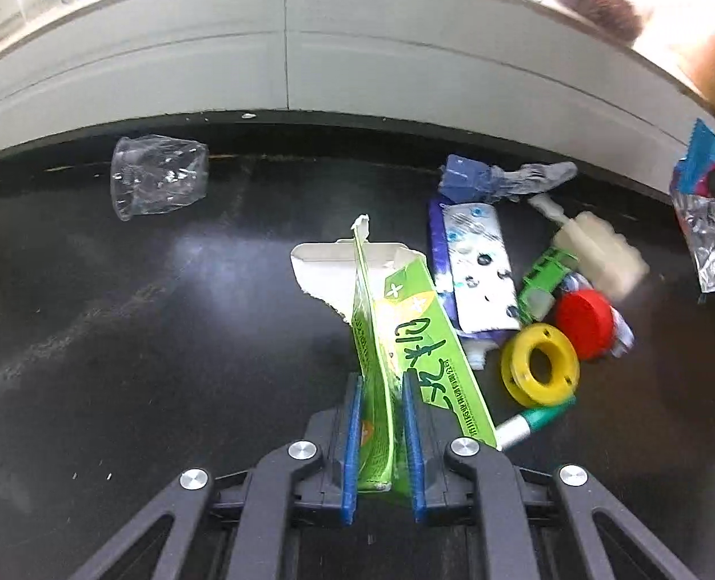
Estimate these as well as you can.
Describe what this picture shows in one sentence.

A robotic gripper with blue-lined jaws is at a torn green carton on a black surface, with a clear plastic cup to the left and a pile of small colourful items to the right.

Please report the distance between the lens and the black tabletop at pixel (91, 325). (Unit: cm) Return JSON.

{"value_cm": 21.1}

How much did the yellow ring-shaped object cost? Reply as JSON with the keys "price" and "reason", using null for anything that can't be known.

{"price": null, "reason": "The photo can't show what the yellow ring-shaped object cost."}

